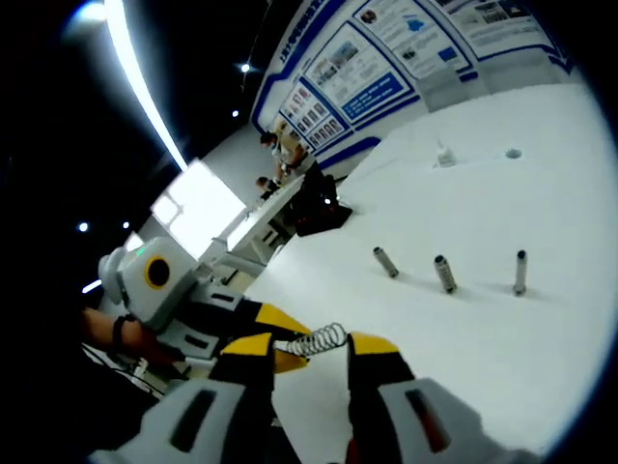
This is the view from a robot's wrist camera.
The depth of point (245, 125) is 4.16 metres.
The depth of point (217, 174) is 3.99 metres.
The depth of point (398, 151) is 0.66 metres.
